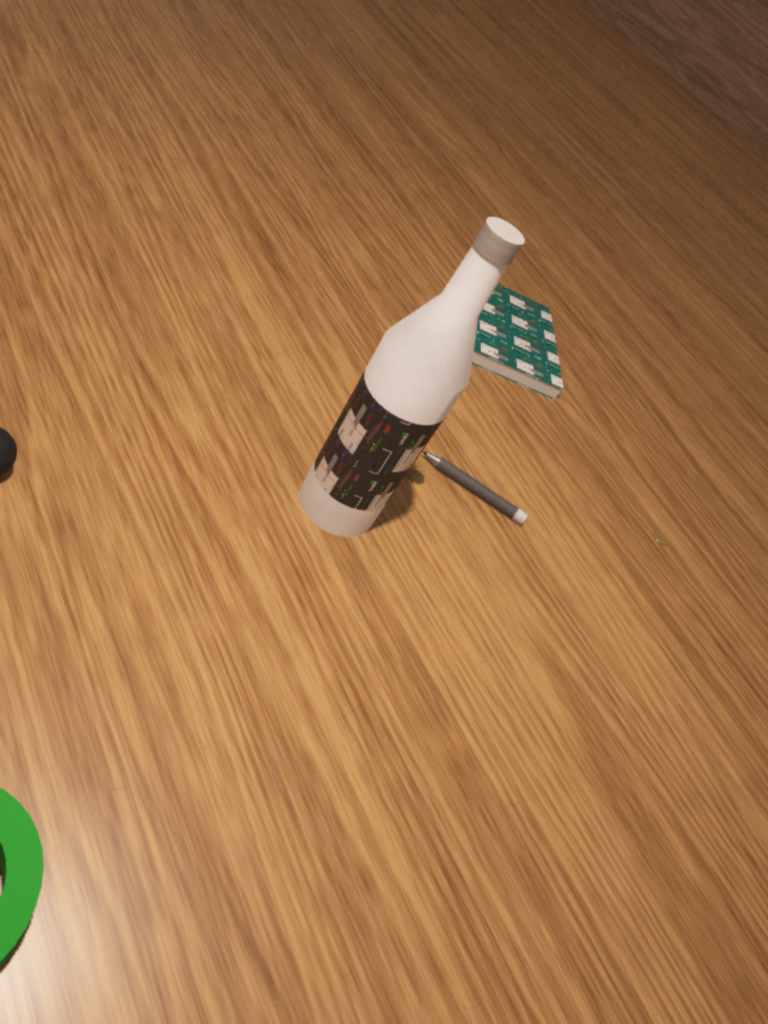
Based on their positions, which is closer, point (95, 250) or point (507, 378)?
point (95, 250)

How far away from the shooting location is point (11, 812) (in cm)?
41.6

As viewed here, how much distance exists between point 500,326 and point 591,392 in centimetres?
16.5

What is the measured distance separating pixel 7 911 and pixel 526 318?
942mm

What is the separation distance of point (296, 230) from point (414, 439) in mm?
527

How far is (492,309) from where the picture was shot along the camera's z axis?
1060 millimetres

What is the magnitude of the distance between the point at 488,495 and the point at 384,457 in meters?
0.22

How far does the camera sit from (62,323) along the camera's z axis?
70.5 centimetres

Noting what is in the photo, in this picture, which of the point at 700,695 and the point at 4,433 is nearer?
the point at 4,433

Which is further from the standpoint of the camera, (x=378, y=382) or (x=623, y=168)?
(x=623, y=168)

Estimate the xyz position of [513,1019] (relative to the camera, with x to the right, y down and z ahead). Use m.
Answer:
(0.084, 0.329, 0.487)

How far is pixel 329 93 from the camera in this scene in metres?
1.36

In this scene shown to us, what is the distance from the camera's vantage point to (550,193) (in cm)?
154.3

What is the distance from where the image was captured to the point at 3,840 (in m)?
0.41

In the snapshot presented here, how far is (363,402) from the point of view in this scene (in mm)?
596

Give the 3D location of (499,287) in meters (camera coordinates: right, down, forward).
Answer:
(0.171, -0.333, 1.115)

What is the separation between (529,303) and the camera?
44.30 inches
